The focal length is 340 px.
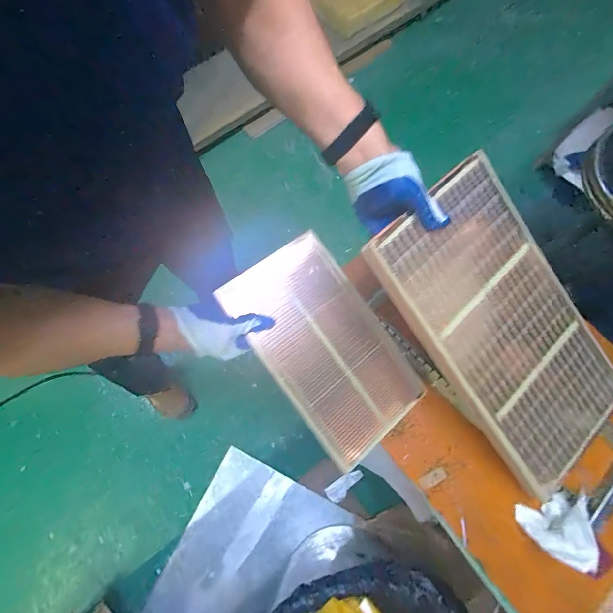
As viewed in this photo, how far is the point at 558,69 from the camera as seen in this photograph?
1.52 meters

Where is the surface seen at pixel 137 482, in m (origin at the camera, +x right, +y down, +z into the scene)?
(-0.565, 0.586, 1.126)

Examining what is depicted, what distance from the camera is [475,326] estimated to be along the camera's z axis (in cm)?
49.9

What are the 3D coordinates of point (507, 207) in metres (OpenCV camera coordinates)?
(0.315, -0.154, 0.527)

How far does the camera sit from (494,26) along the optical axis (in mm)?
1708

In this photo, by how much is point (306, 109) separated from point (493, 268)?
13.92 inches

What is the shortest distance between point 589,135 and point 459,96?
2.430ft

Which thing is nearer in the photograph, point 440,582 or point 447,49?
point 440,582

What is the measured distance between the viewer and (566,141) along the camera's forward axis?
1.40 metres

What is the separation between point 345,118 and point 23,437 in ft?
4.52

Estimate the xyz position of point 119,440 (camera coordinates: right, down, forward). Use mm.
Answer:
(-643, 461, 1160)

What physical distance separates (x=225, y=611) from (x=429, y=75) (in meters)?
2.52

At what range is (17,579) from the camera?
3.458ft

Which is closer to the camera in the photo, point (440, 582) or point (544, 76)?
point (440, 582)

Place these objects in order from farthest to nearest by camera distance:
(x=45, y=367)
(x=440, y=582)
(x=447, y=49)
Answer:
(x=447, y=49) > (x=440, y=582) > (x=45, y=367)

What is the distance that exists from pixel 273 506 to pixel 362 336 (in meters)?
0.82

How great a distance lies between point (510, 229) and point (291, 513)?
1.03m

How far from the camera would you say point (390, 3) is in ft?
6.05

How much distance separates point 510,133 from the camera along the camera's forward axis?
5.342 ft

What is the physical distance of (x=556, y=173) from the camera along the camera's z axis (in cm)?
141.2

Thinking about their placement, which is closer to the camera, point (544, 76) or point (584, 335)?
point (584, 335)

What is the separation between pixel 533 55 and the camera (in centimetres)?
161.8

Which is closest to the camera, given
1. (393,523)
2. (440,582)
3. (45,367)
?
(45,367)
